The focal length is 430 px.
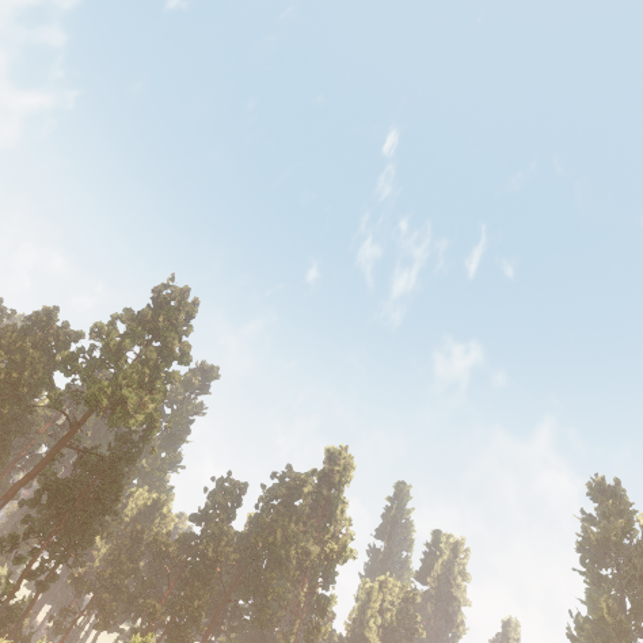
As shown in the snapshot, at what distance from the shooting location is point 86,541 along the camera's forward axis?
5668 cm

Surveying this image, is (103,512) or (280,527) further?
(280,527)

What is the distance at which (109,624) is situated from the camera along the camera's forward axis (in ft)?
204

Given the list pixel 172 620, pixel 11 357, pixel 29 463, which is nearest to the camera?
pixel 11 357

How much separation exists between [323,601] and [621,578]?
53.2 meters

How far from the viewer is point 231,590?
229ft

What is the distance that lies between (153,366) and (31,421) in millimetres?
22327

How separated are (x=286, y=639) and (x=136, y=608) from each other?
25.1 m

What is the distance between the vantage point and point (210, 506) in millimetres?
73213

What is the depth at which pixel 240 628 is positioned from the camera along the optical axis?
74731 mm

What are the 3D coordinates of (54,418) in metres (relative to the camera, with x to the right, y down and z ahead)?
(-48.26, 17.12, 74.96)

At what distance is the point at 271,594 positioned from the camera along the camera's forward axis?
224ft

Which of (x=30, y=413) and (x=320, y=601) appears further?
(x=320, y=601)

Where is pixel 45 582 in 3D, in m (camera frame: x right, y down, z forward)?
(-35.75, 33.18, 55.01)

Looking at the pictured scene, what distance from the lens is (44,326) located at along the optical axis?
6359 centimetres

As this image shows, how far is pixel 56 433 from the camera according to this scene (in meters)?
73.8

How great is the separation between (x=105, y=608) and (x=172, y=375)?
3244 cm

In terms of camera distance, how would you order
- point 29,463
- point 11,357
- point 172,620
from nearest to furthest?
point 11,357
point 172,620
point 29,463

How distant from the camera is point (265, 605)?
69159mm

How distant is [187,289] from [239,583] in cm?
4798

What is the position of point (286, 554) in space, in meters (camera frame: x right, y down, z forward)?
(-6.92, 40.88, 80.26)

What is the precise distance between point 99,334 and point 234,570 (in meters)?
49.3

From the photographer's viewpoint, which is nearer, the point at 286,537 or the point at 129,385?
the point at 129,385
